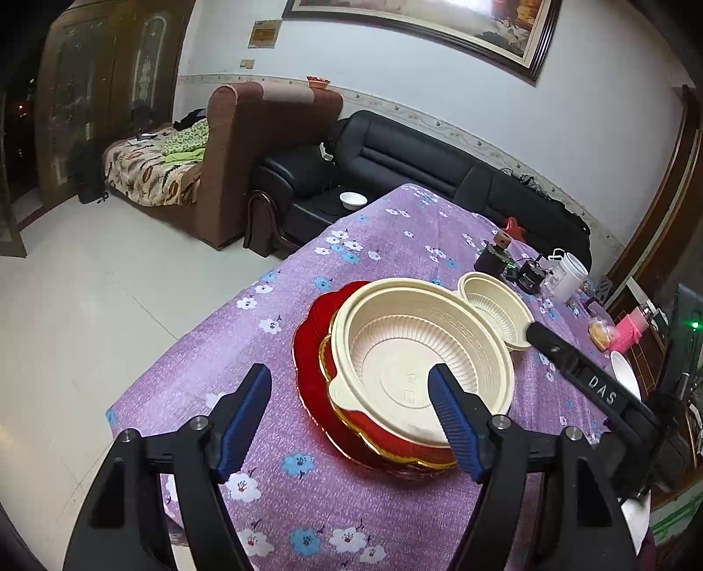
Need to know if the white container located at (x=567, y=277) is further from the camera than the large cream bowl located at (x=422, y=356). Answer: Yes
Is it the spot at pixel (x=400, y=350) or the smaller cream bowl located at (x=494, y=308) that's farther from the camera? Answer: Farther: the smaller cream bowl located at (x=494, y=308)
Where along the depth axis is the dark jar located at (x=492, y=259), counting from the camera, in centimetres? Answer: Roughly 45.7 cm from the viewpoint.
What depth would a depth sensor at the camera report for the spot at pixel (x=522, y=214), in centimetres? Answer: The depth is 130.6 cm.
Using depth, how far is the spot at pixel (x=522, y=214) from the white container located at (x=567, y=277), in centimetres? Answer: Around 103.5 cm, point to point.
